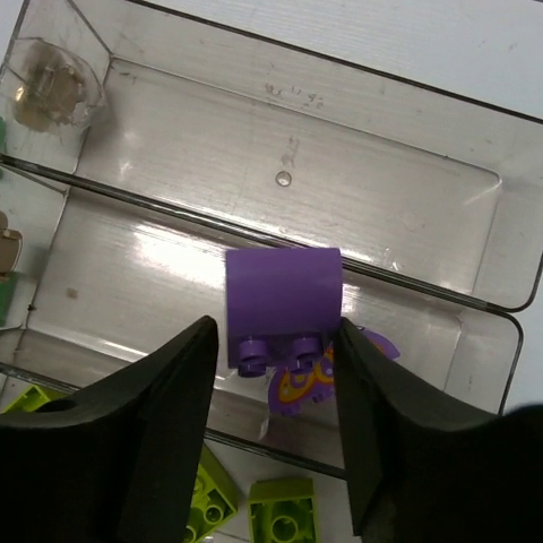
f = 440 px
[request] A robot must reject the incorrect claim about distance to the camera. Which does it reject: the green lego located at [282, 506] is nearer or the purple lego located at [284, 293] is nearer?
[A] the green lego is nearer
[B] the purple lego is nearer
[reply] A
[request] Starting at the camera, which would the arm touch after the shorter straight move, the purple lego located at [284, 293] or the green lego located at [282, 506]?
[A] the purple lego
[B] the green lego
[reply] A
